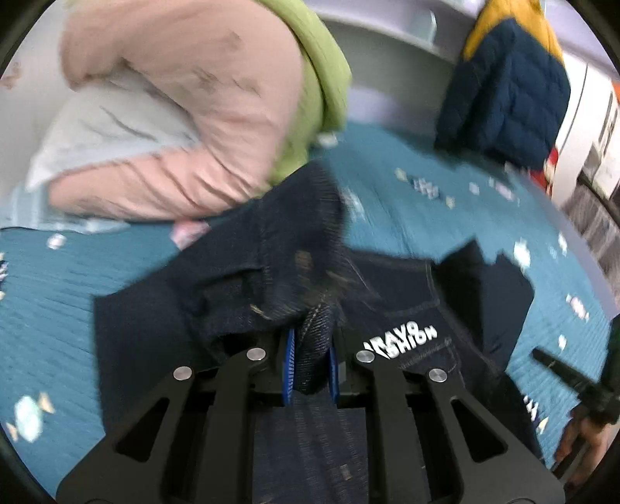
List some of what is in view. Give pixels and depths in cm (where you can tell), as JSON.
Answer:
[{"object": "printed white label", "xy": [403, 337], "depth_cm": 24.9}, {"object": "dark denim shirt", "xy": [271, 279]}, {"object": "teal quilted bed", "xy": [58, 310]}]

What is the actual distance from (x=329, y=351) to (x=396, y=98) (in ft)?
3.23

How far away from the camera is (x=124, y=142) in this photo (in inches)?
9.44

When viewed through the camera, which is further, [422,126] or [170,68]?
[422,126]

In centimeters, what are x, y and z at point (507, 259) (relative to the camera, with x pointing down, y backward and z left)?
(2.0, -39.9, -44.3)

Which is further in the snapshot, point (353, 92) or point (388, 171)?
point (353, 92)

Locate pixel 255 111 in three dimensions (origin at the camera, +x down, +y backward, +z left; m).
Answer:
(-0.169, -0.248, 0.066)

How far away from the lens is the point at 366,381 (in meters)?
0.07

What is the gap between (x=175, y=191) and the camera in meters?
0.28

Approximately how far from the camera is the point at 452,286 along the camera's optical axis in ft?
0.98

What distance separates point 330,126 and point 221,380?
52.6cm

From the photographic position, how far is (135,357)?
177 millimetres

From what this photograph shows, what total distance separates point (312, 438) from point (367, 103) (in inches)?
38.62

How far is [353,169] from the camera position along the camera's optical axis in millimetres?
528

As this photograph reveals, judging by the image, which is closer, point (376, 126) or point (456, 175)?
point (456, 175)

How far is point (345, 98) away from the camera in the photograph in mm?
416

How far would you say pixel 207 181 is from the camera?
0.912 feet

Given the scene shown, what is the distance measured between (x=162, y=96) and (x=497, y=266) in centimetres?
66.1
